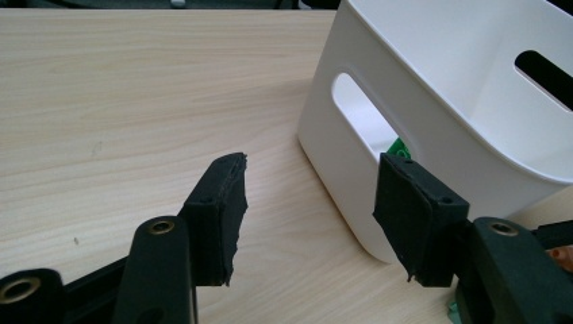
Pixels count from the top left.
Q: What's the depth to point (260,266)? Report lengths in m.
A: approximately 0.220 m
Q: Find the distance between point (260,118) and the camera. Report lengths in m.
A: approximately 0.310 m
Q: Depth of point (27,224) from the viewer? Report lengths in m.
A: approximately 0.199 m
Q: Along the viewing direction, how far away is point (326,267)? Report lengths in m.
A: approximately 0.231 m
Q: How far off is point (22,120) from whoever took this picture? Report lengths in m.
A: approximately 0.243 m
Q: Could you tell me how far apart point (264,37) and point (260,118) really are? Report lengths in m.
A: approximately 0.158 m
